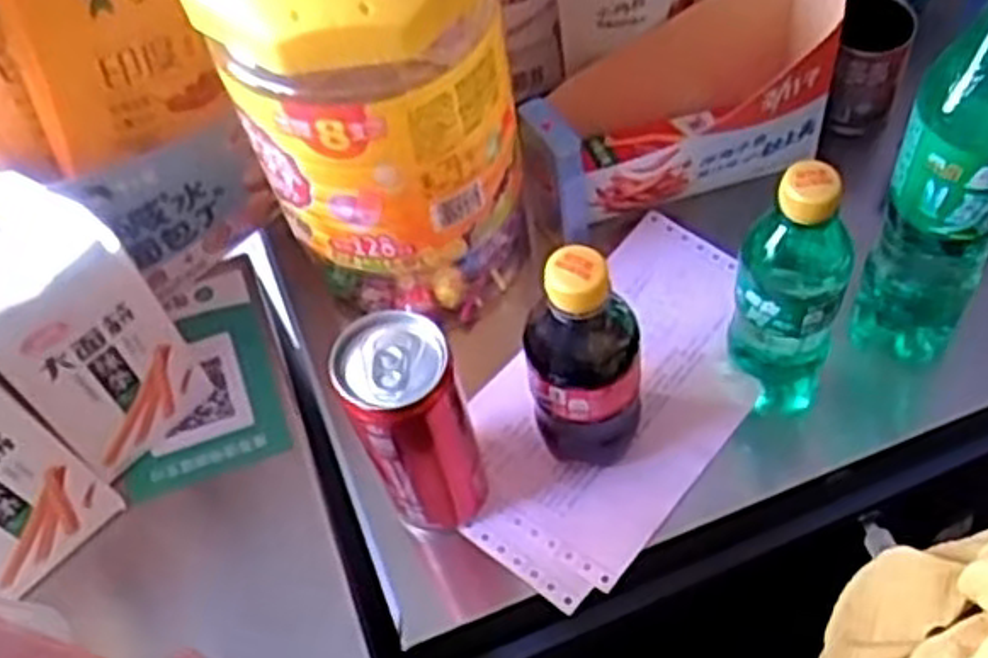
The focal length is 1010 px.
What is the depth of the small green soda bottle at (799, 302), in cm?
56.2
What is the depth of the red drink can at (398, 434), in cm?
52.5
